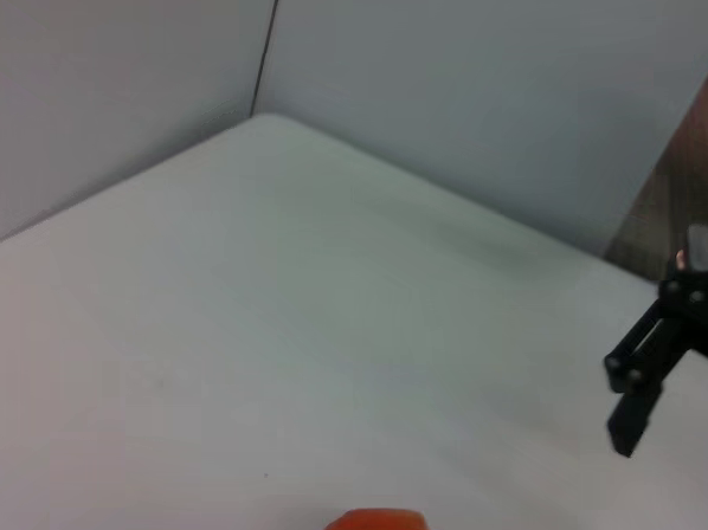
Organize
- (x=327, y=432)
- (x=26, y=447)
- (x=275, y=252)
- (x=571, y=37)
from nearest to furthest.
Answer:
(x=26, y=447)
(x=327, y=432)
(x=275, y=252)
(x=571, y=37)

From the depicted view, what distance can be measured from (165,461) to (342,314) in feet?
0.578

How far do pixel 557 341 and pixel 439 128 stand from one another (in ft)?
0.834

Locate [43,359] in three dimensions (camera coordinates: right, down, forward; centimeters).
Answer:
(-16.6, 5.0, 38.6)

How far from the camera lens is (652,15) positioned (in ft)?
1.945

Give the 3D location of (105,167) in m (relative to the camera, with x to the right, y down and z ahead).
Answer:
(-0.183, -0.072, 0.532)

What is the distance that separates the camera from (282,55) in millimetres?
714

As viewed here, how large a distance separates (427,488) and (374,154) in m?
0.419

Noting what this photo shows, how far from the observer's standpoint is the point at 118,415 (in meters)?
0.370

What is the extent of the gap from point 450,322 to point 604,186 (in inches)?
9.97

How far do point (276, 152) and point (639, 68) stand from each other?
32.4 cm

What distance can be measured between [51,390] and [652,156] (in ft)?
1.764

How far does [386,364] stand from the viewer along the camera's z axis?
1.527 ft

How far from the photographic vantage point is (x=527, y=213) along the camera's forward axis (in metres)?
0.718

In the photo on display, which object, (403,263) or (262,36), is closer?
(403,263)

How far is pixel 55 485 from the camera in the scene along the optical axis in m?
0.328

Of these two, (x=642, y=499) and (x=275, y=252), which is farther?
(x=275, y=252)

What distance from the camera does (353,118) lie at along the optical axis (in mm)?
725

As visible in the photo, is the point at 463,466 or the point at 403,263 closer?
the point at 463,466

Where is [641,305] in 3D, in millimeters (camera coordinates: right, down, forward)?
(248, 35, 632)

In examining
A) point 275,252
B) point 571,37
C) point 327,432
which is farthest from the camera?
point 571,37

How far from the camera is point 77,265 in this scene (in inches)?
18.01

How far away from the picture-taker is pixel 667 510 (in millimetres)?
433
